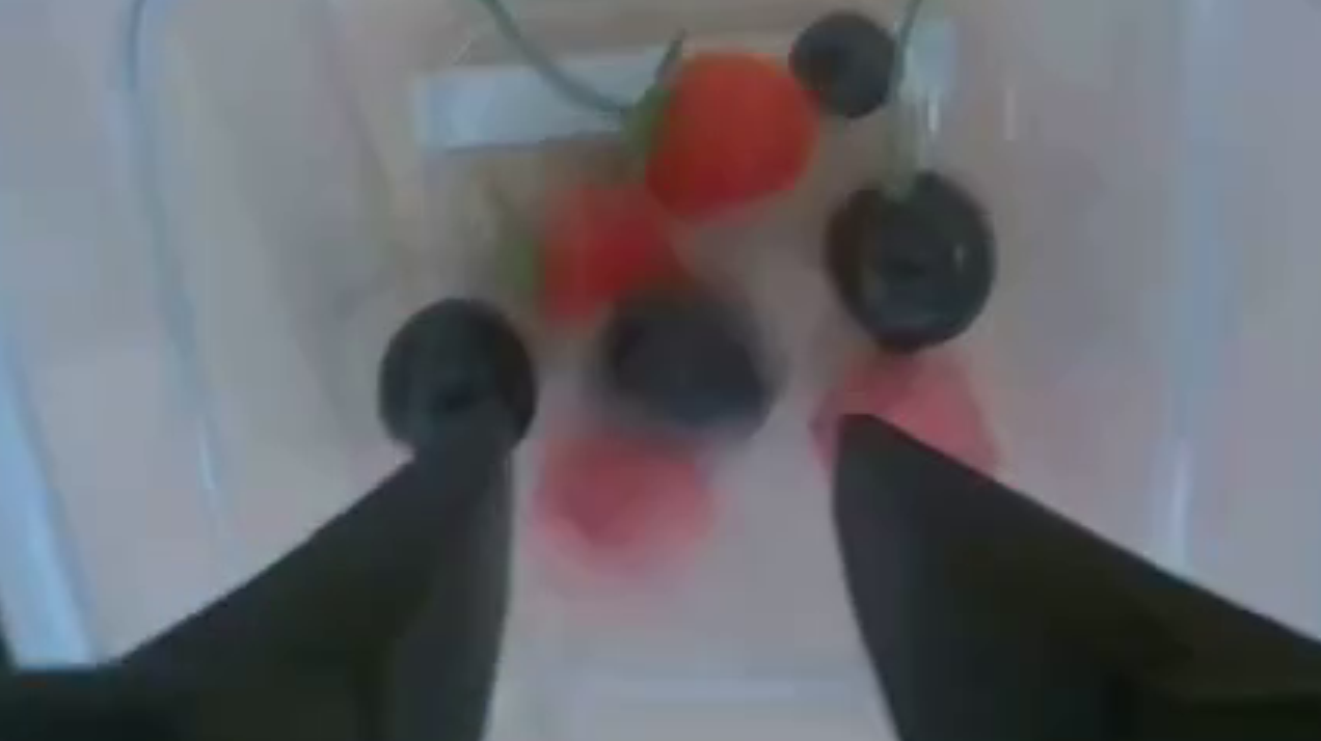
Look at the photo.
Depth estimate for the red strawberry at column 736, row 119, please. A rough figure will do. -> Approx. 14 cm
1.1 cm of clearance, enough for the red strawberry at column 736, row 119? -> No
